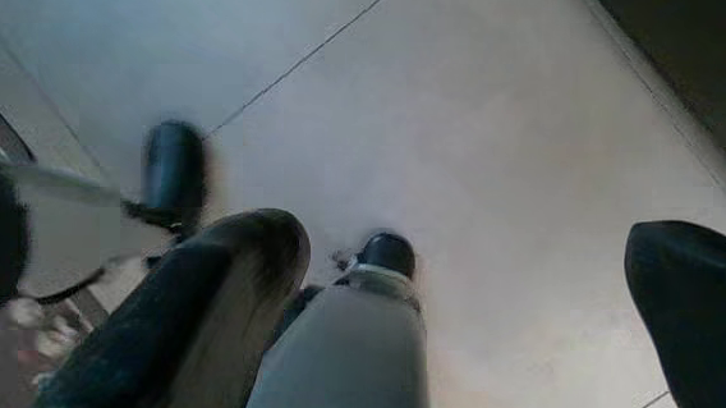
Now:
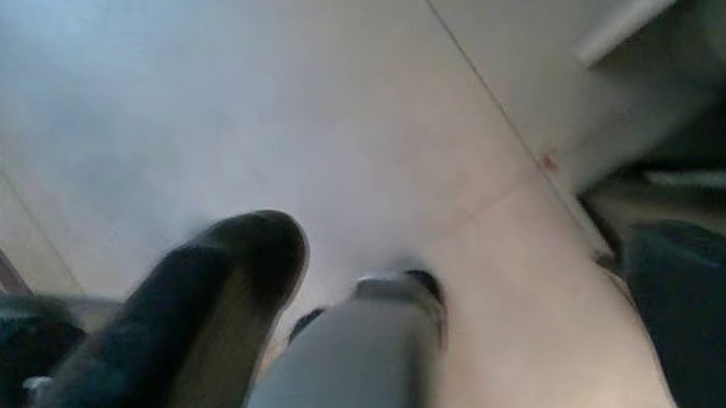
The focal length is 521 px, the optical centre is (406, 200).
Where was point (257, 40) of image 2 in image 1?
out of view
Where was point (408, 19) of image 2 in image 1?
out of view
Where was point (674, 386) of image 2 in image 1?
on the gripper
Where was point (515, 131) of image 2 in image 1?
out of view
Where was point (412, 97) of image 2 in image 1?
out of view
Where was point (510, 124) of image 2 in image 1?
out of view
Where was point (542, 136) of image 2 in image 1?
out of view
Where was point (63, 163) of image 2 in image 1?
out of view
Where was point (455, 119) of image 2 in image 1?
out of view
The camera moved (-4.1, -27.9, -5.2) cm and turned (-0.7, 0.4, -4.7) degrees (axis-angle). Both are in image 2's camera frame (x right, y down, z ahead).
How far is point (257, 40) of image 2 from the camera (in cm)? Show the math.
Match in image 1: out of view, so can't triangulate
Depth ≈ 62.8 cm
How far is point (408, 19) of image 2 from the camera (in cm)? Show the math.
Match in image 1: out of view, so can't triangulate
Depth ≈ 62.8 cm
